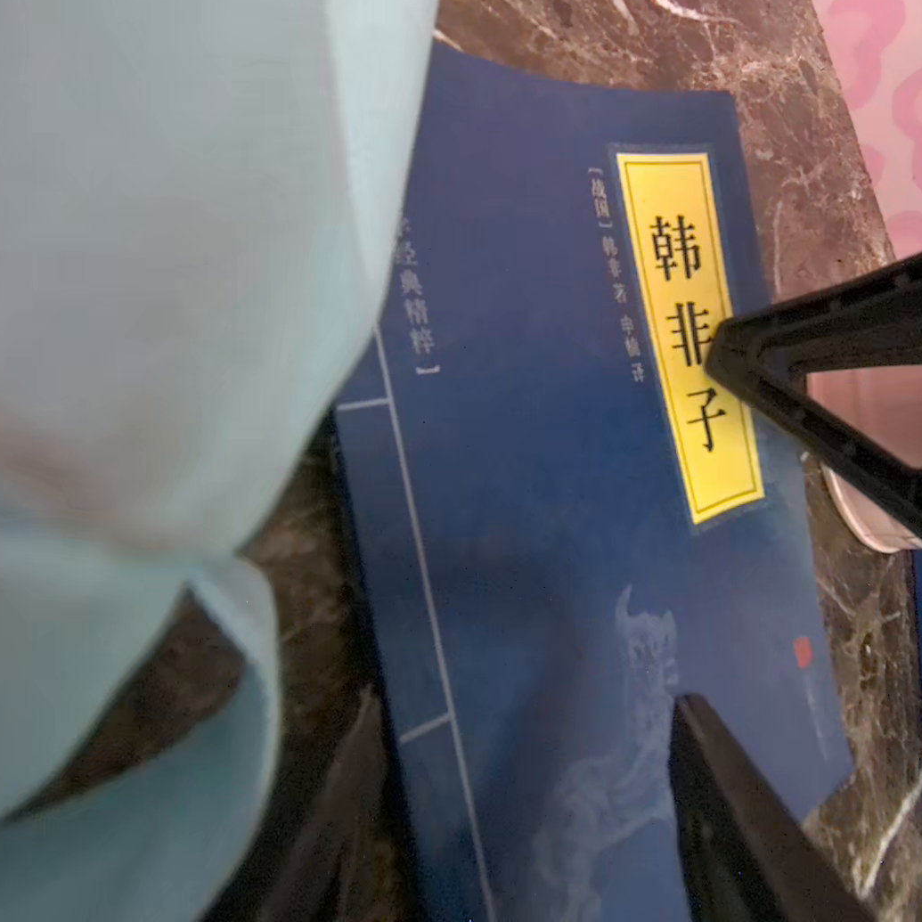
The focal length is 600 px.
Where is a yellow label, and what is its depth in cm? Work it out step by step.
Pixel: (666, 181)
Opposite edges: (661, 153), (721, 512)
Span in pixels = sqrt((721 - 661)^2 + (512 - 153)^2) = 364 px
Real span: about 9.1 cm
Depth = focal length * real span / span in pixels = 600 * 9.1 / 364 = 15.0 cm
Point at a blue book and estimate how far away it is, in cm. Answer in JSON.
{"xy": [577, 504], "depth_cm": 12.5}
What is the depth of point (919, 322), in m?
0.142
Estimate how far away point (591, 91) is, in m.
0.152
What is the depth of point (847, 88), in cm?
36.4
